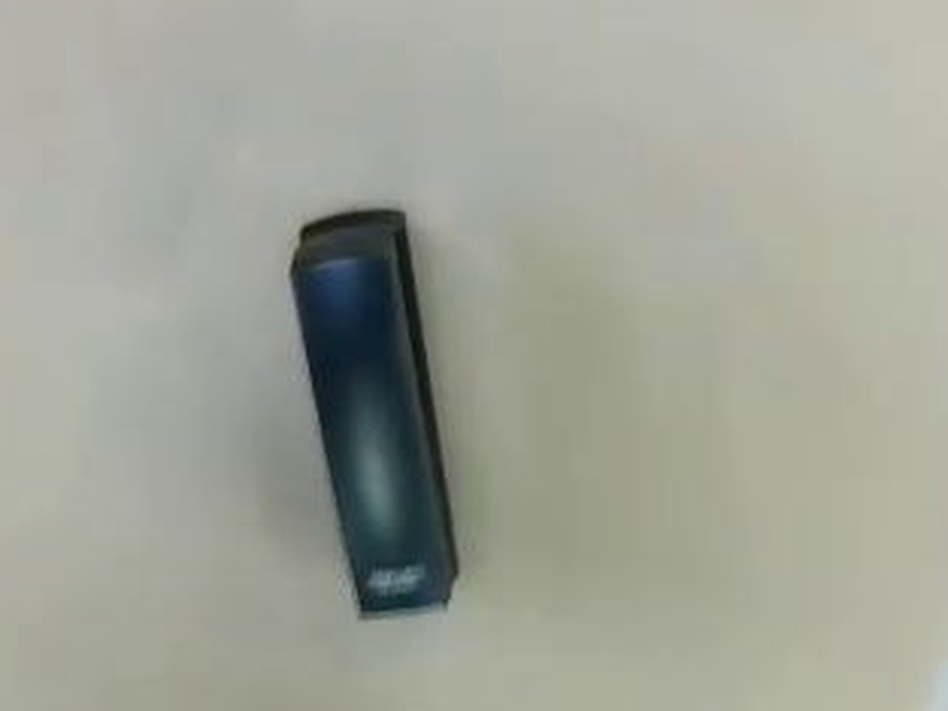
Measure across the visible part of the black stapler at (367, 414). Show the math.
True size ≈ 3.1 cm
Edge pixels: (318, 422), (432, 404)
Size in pixels = √((432 - 318)² + (422 - 404)²) = 115 px
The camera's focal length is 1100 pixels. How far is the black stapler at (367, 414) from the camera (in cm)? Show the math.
Depth = focal length × true size / size in pixels = 1100 × 3.1 / 115 = 29.7 cm
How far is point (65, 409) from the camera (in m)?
0.351
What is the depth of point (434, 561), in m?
0.317
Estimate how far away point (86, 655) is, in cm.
37.2
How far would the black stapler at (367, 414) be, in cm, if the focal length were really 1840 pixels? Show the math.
Depth = focal length × true size / size in pixels = 1840 × 3.1 / 115 = 49.6 cm
